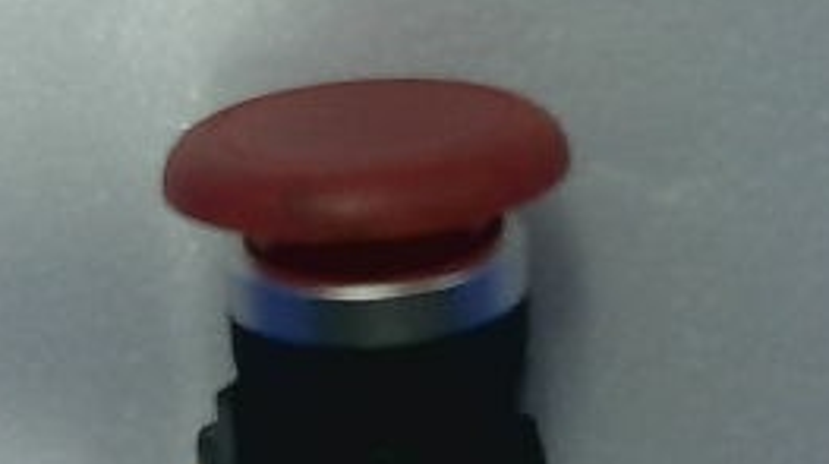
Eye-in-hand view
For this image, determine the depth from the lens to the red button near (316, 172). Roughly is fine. It's 13 cm away.
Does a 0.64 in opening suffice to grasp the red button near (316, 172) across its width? no
